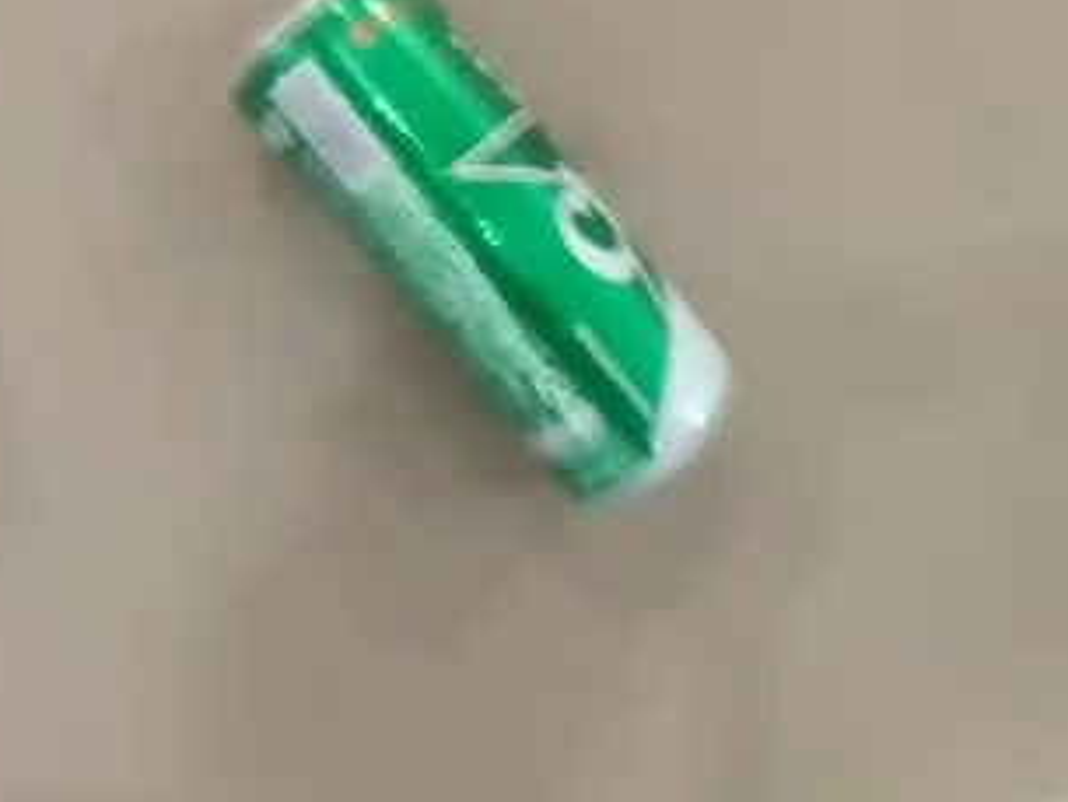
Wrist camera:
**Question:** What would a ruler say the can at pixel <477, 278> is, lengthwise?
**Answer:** 0.136 meters

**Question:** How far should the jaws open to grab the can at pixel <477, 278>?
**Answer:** 0.048 meters

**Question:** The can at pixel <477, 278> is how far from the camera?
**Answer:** 0.276 meters

